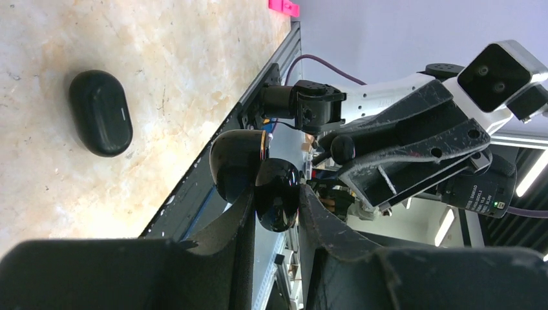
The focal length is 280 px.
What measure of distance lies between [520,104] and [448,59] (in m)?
0.551

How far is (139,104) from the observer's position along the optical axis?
263 millimetres

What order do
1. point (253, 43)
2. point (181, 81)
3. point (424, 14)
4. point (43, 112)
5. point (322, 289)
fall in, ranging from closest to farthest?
point (322, 289), point (43, 112), point (181, 81), point (253, 43), point (424, 14)

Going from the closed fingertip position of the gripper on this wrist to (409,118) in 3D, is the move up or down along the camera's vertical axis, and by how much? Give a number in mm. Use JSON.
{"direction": "up", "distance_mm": 47}

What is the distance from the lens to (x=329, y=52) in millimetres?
757

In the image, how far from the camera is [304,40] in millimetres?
758

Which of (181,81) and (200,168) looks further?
(200,168)

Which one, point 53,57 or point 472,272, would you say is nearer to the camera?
point 472,272

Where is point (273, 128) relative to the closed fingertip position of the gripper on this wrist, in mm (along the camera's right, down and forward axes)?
(-11, -78, 479)

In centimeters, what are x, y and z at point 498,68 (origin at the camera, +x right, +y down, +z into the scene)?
(16.8, -6.6, 21.1)

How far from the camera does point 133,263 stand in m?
0.032

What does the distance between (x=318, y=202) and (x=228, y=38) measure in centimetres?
35.2

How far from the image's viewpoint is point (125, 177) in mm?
259

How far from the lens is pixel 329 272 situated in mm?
63

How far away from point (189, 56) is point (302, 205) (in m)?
0.268

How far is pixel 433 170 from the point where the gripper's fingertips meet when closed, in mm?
135

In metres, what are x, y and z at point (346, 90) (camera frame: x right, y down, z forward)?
(0.119, -0.112, 0.487)

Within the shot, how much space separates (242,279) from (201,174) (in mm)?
311

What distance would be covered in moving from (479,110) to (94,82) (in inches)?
11.63

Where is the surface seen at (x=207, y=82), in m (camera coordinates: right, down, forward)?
(-0.094, -0.096, 0.367)

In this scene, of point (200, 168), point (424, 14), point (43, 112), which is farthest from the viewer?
point (424, 14)

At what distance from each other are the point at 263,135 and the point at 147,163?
0.190 meters

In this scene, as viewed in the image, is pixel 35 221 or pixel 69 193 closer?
pixel 35 221

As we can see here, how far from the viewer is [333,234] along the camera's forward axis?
8.5 cm

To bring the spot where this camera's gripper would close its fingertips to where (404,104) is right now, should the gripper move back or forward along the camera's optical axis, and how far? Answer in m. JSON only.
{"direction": "forward", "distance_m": 0.066}

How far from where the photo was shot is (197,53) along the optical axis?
33.8 centimetres

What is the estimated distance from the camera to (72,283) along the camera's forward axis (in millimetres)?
30
